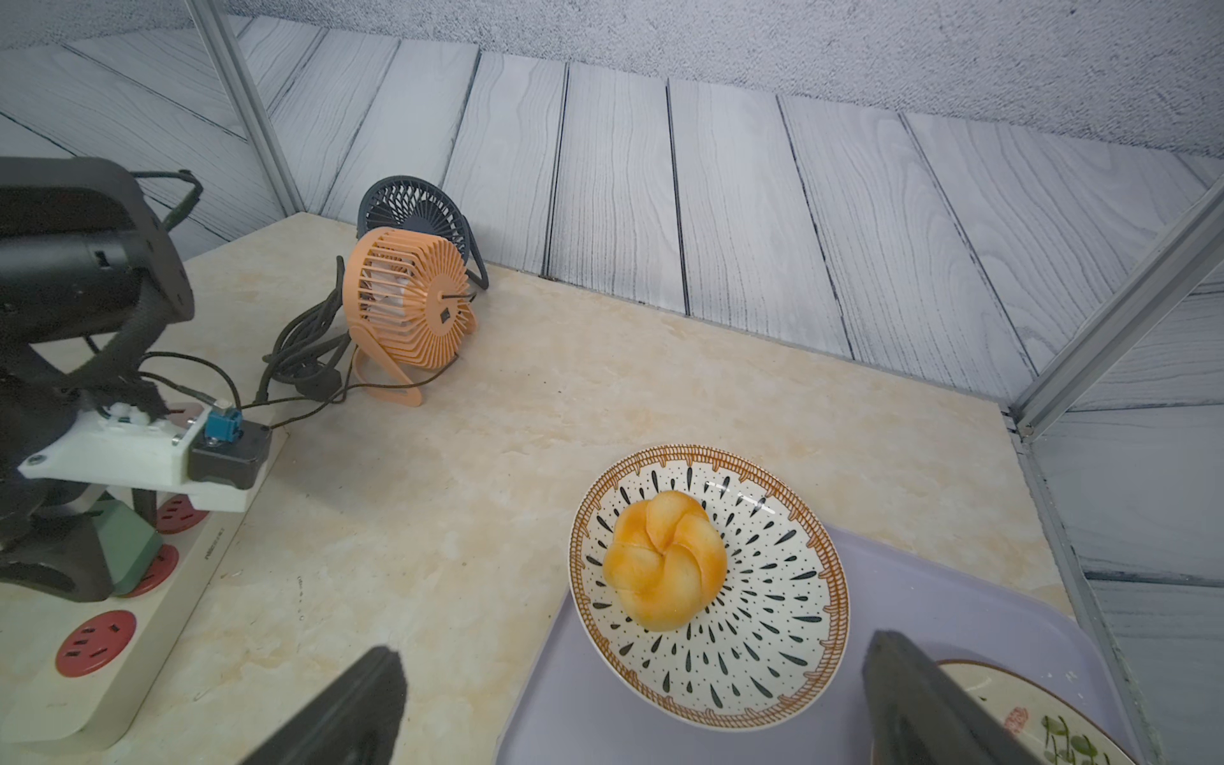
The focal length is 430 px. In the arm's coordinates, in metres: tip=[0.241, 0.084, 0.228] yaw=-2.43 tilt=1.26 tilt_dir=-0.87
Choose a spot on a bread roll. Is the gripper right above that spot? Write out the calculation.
Bread roll: pixel (666, 563)
Going straight down, the gripper lands: below the picture
Gap right in the picture ≈ 0.045 m
Gap up in the picture ≈ 0.112 m
Picture right, in the arm's axes = (cos(yaw), sin(yaw)) = (cos(-2.43), sin(-2.43)) = (-0.757, -0.653)
Picture up, in the arm's axes = (-sin(yaw), cos(yaw)) = (0.653, -0.757)
Move = gap right · picture right + gap up · picture up = 0.045 · (-0.757, -0.653) + 0.112 · (0.653, -0.757) = (0.039, -0.114) m
Goal = tip + move = (0.241, 0.084) + (0.039, -0.114) = (0.280, -0.030) m
Distance to move = √(0.039² + (-0.114)²) = 0.120 m
Lined up (within 0.02 m)? 0.120 ≥ 0.02, so no
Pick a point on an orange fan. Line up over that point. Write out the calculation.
Orange fan: pixel (412, 298)
Going straight down, the gripper lands: below the picture
Gap right in the picture ≈ -0.185 m
Gap up in the picture ≈ 0.319 m
Picture right, in the arm's axes = (cos(yaw), sin(yaw)) = (cos(-2.43), sin(-2.43)) = (-0.757, -0.653)
Picture up, in the arm's axes = (-sin(yaw), cos(yaw)) = (0.653, -0.757)
Move = gap right · picture right + gap up · picture up = -0.185 · (-0.757, -0.653) + 0.319 · (0.653, -0.757) = (0.348, -0.121) m
Goal = tip + move = (0.241, 0.084) + (0.348, -0.121) = (0.589, -0.037) m
Distance to move = √(0.348² + (-0.121)²) = 0.368 m
Already lined up (within 0.02 m)? 0.368 ≥ 0.02, so no
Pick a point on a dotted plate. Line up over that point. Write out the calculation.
Dotted plate: pixel (782, 576)
Going straight down, the gripper lands: below the picture
Gap right in the picture ≈ 0.137 m
Gap up in the picture ≈ 0.119 m
Picture right, in the arm's axes = (cos(yaw), sin(yaw)) = (cos(-2.43), sin(-2.43)) = (-0.757, -0.653)
Picture up, in the arm's axes = (-sin(yaw), cos(yaw)) = (0.653, -0.757)
Move = gap right · picture right + gap up · picture up = 0.137 · (-0.757, -0.653) + 0.119 · (0.653, -0.757) = (-0.026, -0.180) m
Goal = tip + move = (0.241, 0.084) + (-0.026, -0.180) = (0.215, -0.096) m
Distance to move = √((-0.026)² + (-0.180)²) = 0.182 m
Already lined up (within 0.02 m)? 0.182 ≥ 0.02, so no
